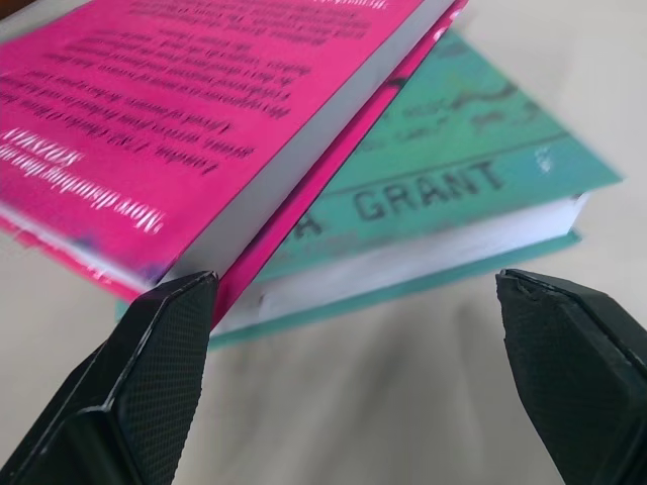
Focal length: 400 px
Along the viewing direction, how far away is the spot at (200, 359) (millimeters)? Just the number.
86
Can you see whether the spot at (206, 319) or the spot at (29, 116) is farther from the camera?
spot at (29, 116)
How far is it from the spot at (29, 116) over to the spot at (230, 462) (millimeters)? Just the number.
125
